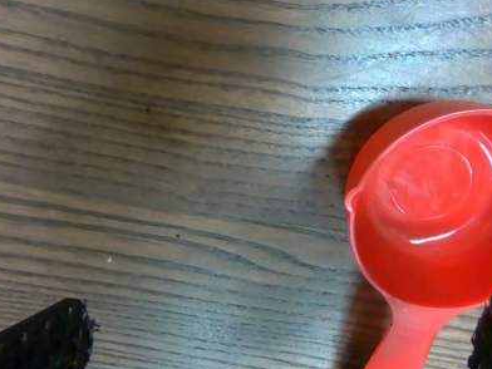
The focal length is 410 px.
Q1. how far to strafe and how far to raise or lower to aim at the red scoop @ (462, 197)
Use m. Positive means left and up.
A1. [-0.060, +0.005]

Q2. Say the depth of the red scoop @ (462, 197). Use m.
A2. 0.140

